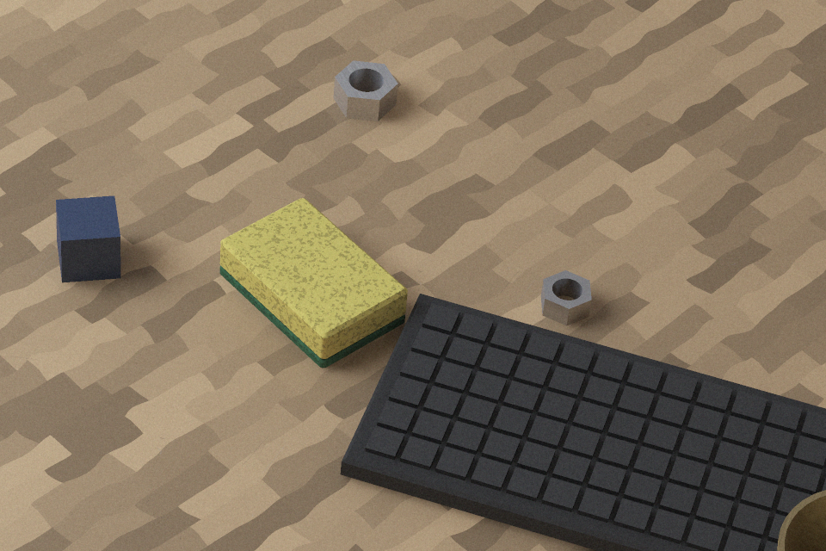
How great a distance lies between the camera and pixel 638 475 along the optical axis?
1.488m

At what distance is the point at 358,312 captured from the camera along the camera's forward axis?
5.061 feet

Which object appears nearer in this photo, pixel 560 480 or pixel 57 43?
pixel 560 480

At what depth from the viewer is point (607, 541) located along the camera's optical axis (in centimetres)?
146.3

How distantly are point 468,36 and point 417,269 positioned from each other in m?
0.203

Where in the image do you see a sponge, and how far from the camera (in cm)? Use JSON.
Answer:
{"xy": [313, 282], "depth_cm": 155.6}

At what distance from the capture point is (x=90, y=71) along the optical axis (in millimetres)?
1702

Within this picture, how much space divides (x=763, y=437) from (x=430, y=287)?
20.8cm

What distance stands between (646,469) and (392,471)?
13.1cm

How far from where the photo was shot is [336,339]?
5.046ft

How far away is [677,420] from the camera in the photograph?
151.6 centimetres

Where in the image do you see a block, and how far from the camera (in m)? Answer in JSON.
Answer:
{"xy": [88, 238], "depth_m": 1.559}

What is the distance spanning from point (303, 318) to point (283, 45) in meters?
0.250

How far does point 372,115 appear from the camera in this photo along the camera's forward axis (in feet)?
5.529

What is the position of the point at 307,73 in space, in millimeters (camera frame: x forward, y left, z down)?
(1714, 62, -119)

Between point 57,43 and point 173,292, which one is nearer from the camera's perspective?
point 173,292

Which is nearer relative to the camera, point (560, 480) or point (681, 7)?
point (560, 480)

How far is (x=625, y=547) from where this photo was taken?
1.461m

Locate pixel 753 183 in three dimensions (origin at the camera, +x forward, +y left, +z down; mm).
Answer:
(1673, -196, -53)
